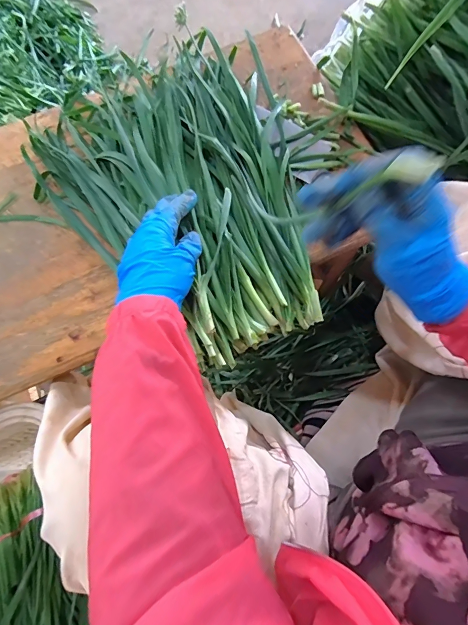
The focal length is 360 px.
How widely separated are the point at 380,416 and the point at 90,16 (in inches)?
54.74

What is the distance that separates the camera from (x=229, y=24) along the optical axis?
1119mm

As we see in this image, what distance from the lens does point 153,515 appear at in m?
0.228

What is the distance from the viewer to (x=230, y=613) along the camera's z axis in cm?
20.7

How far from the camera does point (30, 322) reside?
44.6 centimetres

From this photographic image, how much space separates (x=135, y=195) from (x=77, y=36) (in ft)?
3.191

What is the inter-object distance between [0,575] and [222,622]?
2.005 ft

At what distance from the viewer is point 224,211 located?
43.0 centimetres

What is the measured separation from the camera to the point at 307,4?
1.105 m

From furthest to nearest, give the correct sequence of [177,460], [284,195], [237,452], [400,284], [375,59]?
[375,59] > [284,195] > [237,452] > [400,284] > [177,460]

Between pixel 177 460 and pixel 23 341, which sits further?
pixel 23 341

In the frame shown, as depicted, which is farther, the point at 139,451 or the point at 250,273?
the point at 250,273

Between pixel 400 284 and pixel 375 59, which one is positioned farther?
pixel 375 59

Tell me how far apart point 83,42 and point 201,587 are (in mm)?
1349

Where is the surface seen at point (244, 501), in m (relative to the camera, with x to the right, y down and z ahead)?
(0.009, 0.165, 0.319)

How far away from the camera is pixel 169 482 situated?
24.2 centimetres

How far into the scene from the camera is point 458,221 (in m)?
0.466

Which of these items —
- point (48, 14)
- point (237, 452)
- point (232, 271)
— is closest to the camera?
point (237, 452)

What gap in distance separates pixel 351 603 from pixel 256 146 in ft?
1.508

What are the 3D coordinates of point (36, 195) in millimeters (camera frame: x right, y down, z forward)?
(-267, -158, 490)

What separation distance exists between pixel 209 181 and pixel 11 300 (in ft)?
0.955

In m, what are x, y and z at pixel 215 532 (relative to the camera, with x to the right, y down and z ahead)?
(-0.012, 0.146, 0.243)

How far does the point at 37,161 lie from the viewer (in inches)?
19.93
